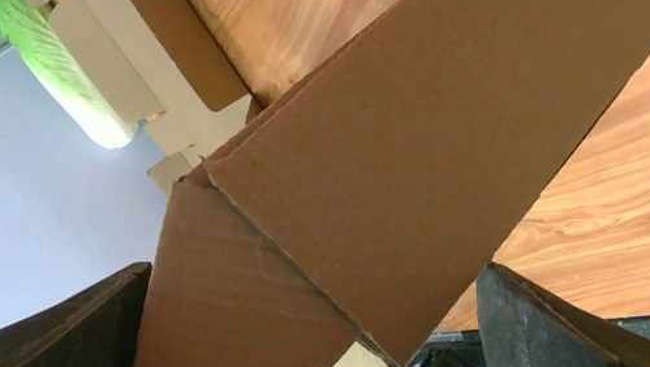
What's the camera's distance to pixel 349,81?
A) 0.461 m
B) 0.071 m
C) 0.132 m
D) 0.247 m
C

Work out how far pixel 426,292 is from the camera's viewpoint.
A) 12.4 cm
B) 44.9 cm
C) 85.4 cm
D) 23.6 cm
A

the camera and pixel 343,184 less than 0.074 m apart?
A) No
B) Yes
A

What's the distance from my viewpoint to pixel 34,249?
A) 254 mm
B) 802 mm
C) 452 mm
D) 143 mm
B

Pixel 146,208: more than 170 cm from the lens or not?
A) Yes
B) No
B

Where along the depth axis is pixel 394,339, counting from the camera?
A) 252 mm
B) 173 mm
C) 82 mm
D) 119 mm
D

